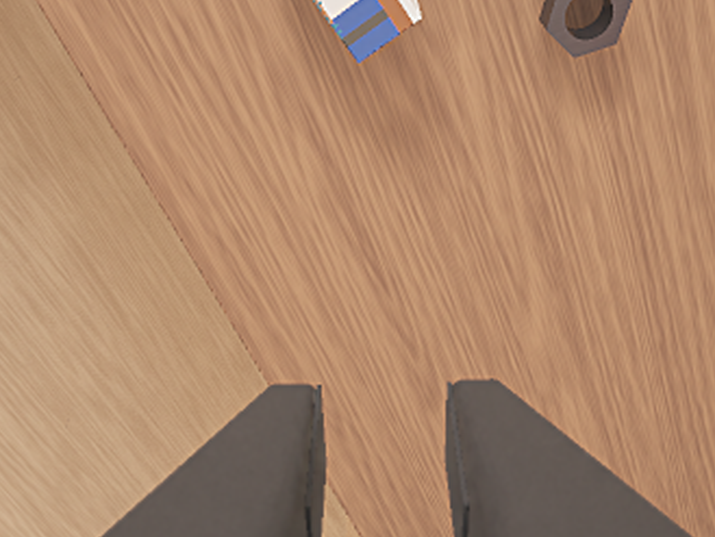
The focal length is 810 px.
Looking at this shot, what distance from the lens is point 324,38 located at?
0.370 meters

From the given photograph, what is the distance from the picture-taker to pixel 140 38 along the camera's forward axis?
0.369 m

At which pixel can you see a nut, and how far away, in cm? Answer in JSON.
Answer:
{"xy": [605, 20], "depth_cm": 35.7}

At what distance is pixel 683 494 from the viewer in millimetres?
528

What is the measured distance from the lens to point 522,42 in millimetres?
371

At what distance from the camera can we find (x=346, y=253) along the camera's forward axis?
42.8 centimetres

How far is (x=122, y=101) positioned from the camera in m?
0.384

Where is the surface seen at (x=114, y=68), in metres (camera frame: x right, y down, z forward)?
(-0.111, -0.091, 0.376)

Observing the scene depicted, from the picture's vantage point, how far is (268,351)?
46.2 cm

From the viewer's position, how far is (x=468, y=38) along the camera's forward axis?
370 millimetres

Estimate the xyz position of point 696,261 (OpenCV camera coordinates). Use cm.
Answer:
(18.2, -0.3, 43.3)
